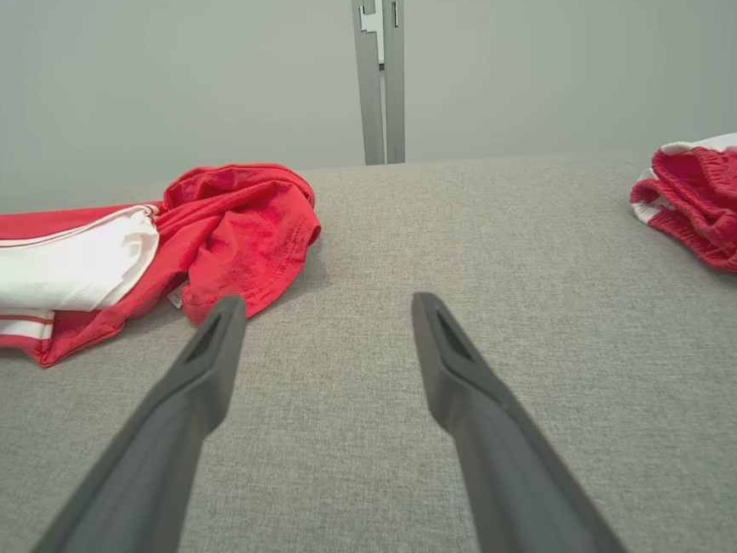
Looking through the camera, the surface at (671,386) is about 0.220 m away.
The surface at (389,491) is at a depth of 0.187 m.
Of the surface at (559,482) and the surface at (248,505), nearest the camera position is the surface at (559,482).
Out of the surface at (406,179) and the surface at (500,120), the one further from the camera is the surface at (500,120).
